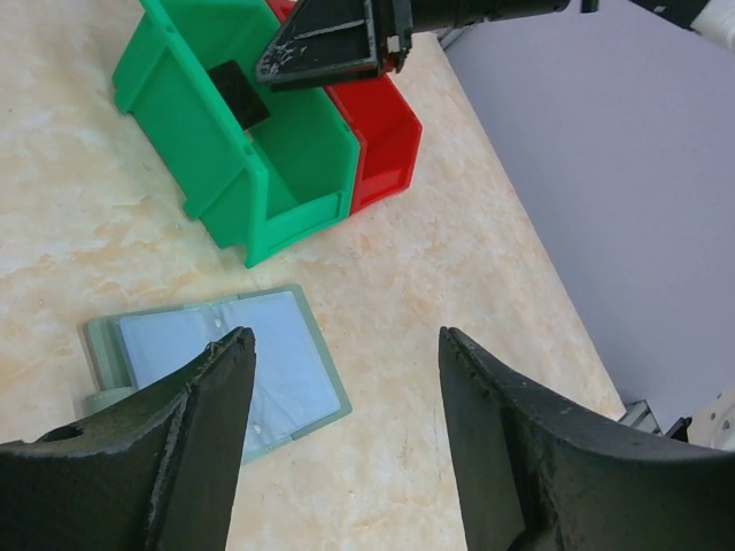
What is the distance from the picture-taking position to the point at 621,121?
772mm

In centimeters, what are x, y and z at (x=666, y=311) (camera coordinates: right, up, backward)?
(44.6, -5.4, -75.5)

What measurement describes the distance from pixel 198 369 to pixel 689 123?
2.693 feet

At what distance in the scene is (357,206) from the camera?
0.442 m

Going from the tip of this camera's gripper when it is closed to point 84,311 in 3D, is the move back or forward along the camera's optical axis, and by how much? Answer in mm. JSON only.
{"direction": "forward", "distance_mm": 114}

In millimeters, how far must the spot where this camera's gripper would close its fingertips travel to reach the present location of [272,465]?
189

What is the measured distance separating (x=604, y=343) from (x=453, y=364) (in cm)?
78.1

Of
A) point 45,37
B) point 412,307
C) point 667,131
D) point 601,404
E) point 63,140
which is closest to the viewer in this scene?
point 63,140

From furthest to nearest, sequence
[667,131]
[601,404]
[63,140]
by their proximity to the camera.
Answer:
[667,131] → [601,404] → [63,140]

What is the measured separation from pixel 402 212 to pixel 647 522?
497 mm

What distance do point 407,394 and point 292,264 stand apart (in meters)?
0.145

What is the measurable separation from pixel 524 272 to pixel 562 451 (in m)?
0.659

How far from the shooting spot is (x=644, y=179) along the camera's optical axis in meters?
0.760

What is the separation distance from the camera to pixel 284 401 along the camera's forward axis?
1.036ft

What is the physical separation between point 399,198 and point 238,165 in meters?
0.278

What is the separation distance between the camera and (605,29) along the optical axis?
0.778 m

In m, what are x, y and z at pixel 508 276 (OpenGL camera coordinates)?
(0.183, -0.001, -0.655)

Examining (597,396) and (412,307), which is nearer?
(412,307)

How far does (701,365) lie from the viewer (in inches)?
28.88

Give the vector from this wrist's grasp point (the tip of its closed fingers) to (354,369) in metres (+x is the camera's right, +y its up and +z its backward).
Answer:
(-0.004, -0.053, -0.237)

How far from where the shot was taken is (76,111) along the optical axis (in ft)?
1.028

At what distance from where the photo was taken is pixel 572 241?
83.4cm

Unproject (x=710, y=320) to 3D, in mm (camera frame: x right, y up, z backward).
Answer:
(488, -65, -722)

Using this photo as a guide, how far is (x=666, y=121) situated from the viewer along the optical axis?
0.735 meters

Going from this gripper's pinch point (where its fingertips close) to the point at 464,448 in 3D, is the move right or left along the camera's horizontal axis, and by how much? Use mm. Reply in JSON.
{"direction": "right", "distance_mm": 30}

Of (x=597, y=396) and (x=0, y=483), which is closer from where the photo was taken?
(x=0, y=483)

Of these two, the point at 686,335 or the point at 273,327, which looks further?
the point at 686,335
